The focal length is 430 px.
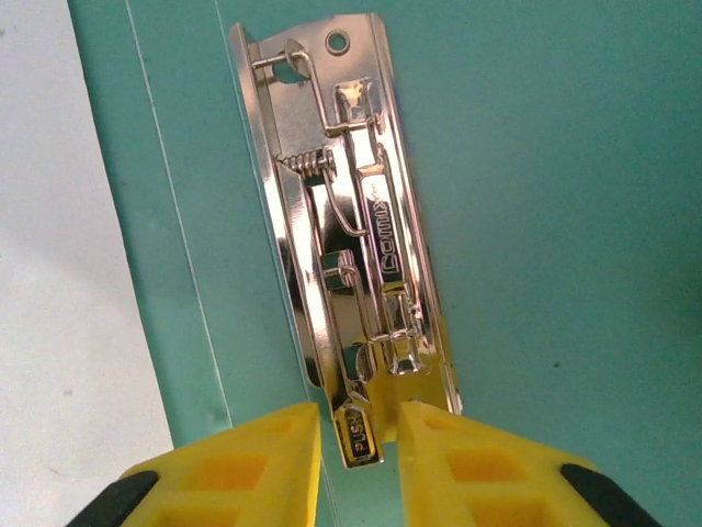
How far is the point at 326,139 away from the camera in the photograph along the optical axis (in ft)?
0.31

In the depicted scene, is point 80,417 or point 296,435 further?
point 80,417

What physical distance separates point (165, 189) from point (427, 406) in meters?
0.07

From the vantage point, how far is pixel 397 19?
10.2cm

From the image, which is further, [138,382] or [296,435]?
[138,382]

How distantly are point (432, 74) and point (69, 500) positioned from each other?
13.5 cm

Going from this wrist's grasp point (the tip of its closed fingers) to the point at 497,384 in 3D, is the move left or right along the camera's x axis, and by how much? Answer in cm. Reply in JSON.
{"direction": "right", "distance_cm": 3.4}

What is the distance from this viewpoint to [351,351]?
0.09 m

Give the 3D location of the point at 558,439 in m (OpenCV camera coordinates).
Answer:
(0.052, 0.044, 0.107)

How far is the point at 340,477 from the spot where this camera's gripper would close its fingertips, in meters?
0.02

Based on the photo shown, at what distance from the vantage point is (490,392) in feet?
0.35

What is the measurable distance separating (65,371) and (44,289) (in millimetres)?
20

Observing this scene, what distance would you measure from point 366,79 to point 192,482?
0.273 feet

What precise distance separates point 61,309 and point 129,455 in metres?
0.04

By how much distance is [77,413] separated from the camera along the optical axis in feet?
0.34

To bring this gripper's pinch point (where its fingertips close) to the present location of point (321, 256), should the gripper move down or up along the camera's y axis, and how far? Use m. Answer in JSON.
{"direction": "up", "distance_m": 0.036}

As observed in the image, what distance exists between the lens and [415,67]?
10.2 cm

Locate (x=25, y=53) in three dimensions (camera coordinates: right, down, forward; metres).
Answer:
(-0.076, -0.049, 0.099)

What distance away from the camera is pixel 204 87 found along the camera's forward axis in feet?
0.32

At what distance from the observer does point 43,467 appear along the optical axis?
0.338 feet

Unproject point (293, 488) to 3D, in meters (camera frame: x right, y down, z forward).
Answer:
(-0.008, 0.032, 0.061)

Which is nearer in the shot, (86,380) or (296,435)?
(296,435)

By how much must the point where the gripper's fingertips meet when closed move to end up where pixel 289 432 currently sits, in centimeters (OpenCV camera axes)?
(-1.3, -0.5, -1.7)

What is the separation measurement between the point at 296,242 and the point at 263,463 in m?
0.04

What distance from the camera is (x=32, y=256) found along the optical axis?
101 mm
